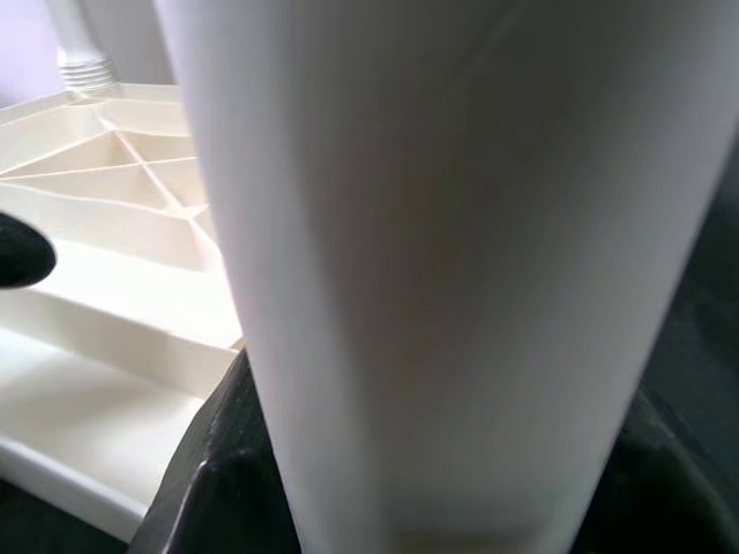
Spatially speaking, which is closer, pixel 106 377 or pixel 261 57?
pixel 261 57

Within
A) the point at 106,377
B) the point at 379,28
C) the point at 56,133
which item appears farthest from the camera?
the point at 56,133

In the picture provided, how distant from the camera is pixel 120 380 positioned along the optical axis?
0.580 ft

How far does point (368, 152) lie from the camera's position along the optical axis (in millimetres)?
43

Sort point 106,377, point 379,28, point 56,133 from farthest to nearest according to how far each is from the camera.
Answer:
point 56,133 → point 106,377 → point 379,28

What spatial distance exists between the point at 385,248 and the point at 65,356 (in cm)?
18.9

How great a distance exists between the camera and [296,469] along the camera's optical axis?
0.192 ft

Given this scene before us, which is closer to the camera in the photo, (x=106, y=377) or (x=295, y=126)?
(x=295, y=126)

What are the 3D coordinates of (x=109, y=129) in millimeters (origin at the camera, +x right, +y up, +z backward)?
(-179, 97, -319)

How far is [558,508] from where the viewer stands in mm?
58

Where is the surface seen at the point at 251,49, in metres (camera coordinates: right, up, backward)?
(-0.011, 0.021, -0.043)

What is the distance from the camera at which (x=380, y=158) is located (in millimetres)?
43

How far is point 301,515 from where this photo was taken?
6.1cm

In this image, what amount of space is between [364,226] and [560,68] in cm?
2.2

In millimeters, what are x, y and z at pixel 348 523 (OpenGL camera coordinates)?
(-3, -31, -58)

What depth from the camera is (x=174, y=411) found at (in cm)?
16.6

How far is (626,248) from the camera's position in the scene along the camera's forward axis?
0.05m

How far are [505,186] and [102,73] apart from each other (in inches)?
18.15

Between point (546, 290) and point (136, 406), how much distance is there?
16.2 centimetres

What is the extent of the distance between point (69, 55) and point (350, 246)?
49.1cm

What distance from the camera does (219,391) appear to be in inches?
2.52
